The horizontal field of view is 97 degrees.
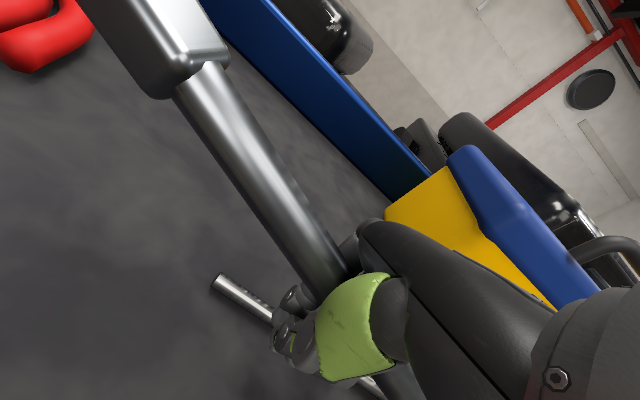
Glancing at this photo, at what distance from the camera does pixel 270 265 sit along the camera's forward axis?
245mm

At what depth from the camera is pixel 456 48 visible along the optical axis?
17.226 feet

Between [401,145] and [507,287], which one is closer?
[507,287]

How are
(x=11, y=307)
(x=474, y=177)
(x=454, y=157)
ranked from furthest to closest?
1. (x=454, y=157)
2. (x=474, y=177)
3. (x=11, y=307)

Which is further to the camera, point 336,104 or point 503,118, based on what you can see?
point 503,118

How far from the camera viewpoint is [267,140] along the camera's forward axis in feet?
0.354

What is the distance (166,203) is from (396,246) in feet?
0.581

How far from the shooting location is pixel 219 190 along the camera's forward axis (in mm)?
256

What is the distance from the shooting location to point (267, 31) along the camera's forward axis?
45.1 cm

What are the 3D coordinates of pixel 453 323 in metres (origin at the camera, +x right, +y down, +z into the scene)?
(0.030, 0.028, 0.064)

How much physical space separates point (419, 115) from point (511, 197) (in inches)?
244.25

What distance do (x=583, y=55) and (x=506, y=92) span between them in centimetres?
117.0

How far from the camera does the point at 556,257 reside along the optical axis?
10.94 inches

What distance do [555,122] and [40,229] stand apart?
7409mm

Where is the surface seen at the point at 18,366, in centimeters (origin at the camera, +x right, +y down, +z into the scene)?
(-12.2, 6.8, 11.6)

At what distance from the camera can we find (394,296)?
3.29 inches

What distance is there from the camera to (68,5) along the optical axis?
0.229m

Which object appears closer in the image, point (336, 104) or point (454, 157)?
point (454, 157)

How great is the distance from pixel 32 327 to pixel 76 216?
0.061 metres

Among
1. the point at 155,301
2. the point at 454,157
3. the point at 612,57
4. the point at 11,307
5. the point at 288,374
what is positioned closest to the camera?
the point at 11,307

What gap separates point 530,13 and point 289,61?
6.375 metres

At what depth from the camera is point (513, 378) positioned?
0.052 meters

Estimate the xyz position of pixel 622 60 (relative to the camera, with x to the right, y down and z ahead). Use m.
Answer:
(5.135, -2.368, 4.834)
